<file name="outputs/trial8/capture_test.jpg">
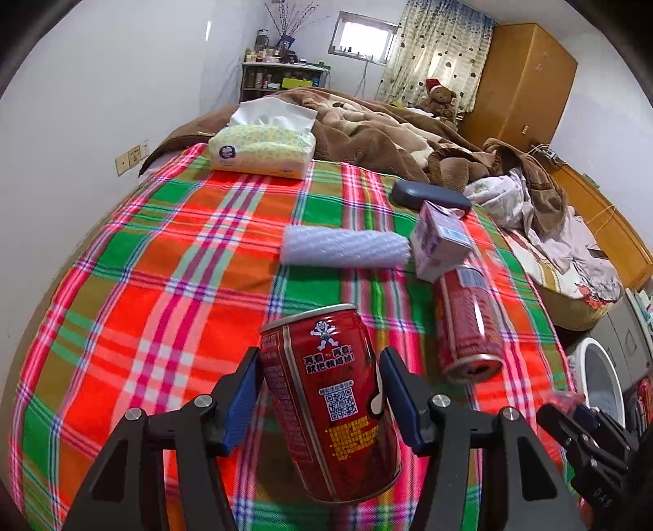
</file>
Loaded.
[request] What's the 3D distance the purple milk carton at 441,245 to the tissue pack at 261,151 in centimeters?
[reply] That's roughly 23.6 cm.
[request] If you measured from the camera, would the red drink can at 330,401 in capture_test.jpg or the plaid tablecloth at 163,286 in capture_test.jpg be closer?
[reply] The nearer one is the red drink can.
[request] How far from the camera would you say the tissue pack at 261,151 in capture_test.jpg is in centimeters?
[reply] 27.5 cm, roughly.
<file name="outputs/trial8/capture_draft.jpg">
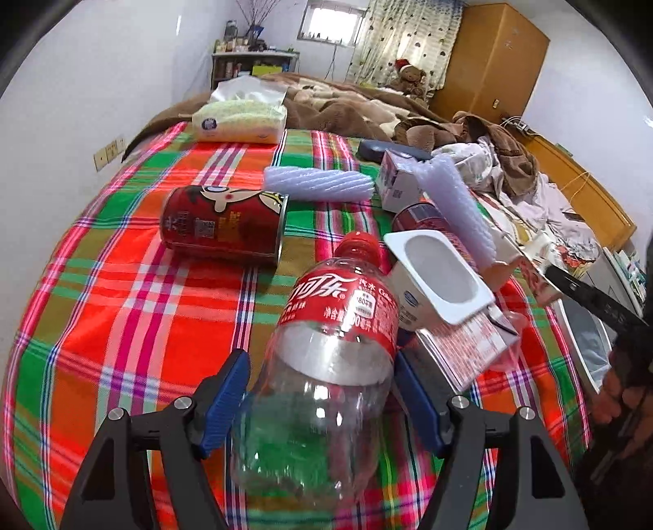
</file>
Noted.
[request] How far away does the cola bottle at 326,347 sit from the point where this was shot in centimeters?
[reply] Around 8.8 cm.
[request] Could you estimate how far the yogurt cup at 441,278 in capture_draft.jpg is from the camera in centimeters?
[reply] Estimated at 14.2 cm.
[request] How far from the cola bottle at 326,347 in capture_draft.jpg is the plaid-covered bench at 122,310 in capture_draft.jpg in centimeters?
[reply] Around 14.2 cm.
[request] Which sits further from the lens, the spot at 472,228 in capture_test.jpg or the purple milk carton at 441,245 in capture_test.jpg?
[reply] That would be the spot at 472,228 in capture_test.jpg.
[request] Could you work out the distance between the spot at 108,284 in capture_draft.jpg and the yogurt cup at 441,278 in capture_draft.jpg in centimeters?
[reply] About 23.1 cm apart.
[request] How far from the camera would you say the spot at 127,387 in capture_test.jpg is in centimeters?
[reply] Roughly 11.2 cm from the viewpoint.
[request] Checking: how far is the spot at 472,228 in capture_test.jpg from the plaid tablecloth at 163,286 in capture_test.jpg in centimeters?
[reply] Somewhere around 40.3 cm.
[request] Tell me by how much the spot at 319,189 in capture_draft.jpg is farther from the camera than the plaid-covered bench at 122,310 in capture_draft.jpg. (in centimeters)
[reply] About 9.6 cm.
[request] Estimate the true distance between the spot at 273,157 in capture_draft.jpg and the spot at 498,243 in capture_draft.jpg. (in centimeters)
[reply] Looks like 28.4 cm.
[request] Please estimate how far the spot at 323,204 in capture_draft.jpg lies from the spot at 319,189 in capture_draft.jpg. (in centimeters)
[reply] Estimated: 2.0 cm.
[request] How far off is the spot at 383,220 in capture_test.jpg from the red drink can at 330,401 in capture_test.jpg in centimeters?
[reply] Around 24.1 cm.
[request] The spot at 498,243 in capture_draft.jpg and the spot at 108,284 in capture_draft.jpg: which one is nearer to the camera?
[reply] The spot at 108,284 in capture_draft.jpg sits closer.
